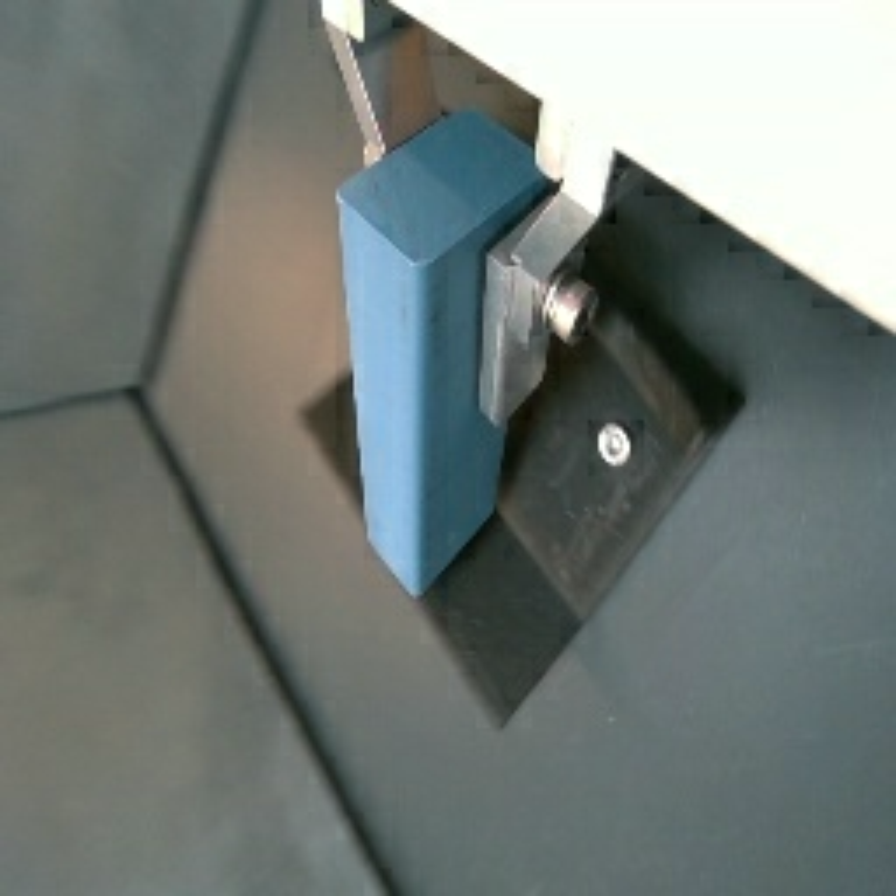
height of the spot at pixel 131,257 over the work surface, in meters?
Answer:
0.021
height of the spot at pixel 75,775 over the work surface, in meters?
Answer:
0.078
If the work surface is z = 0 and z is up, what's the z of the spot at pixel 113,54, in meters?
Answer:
0.041
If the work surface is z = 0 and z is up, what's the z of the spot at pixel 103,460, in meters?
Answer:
0.027
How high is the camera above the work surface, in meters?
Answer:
0.190
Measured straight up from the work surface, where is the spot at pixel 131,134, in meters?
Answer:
0.030
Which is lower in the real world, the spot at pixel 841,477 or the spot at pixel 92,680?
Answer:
spot at pixel 841,477
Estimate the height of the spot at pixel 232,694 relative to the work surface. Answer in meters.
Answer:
0.023
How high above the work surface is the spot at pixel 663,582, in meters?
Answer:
0.000
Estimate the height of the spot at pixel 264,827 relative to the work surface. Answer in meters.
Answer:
0.033
